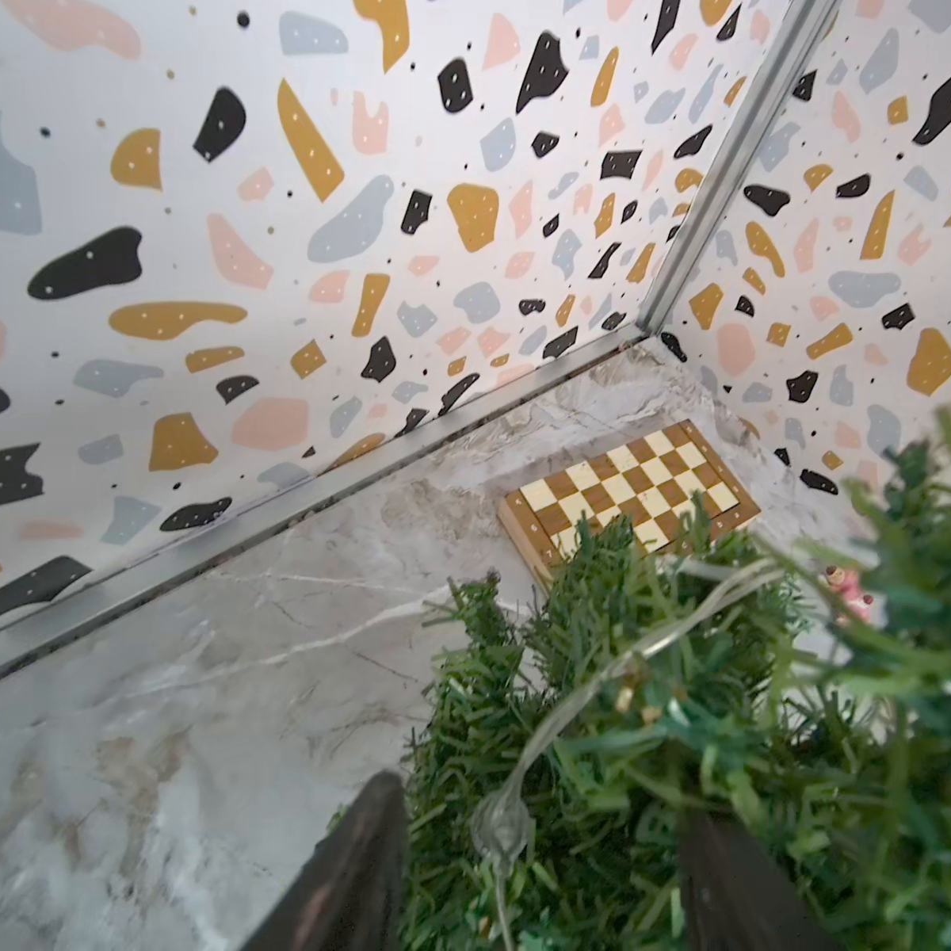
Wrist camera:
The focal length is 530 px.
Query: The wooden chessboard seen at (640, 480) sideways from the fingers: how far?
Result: 93mm to the right
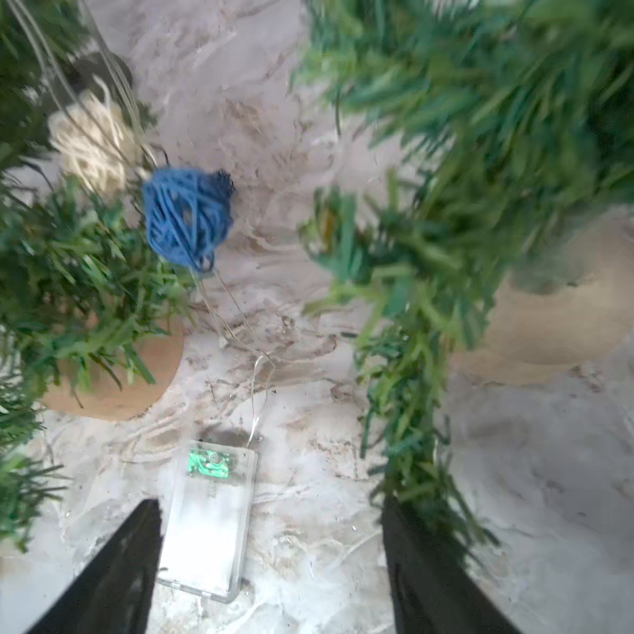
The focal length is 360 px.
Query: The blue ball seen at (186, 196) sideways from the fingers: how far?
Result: 29mm to the left
